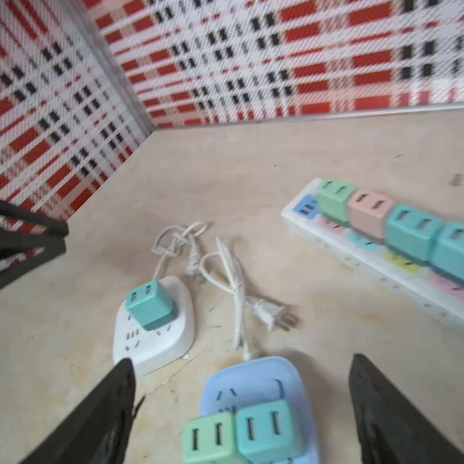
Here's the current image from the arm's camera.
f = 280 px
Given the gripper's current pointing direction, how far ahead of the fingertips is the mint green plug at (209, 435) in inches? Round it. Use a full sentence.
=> The along-axis distance from the fingertips to the mint green plug at (209, 435) works out to 2 inches.
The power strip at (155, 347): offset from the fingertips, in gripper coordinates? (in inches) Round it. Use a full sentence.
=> It's 4 inches left, 7 inches down and 6 inches forward in the gripper's frame.
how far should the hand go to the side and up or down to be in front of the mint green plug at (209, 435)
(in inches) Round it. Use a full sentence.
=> To point right at the mint green plug at (209, 435), I need to shift 1 inch left and 5 inches down.
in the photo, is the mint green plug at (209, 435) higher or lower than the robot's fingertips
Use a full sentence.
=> The mint green plug at (209, 435) is lower in the photo.
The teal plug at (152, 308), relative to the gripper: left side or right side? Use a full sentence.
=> To reach the teal plug at (152, 308), the hand has to go left.
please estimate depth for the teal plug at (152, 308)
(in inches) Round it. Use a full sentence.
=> From the lens, the teal plug at (152, 308) is about 12 inches away.
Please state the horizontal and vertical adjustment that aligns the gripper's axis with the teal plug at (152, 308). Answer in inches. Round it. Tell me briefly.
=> You'd move 4 inches left and 5 inches down.
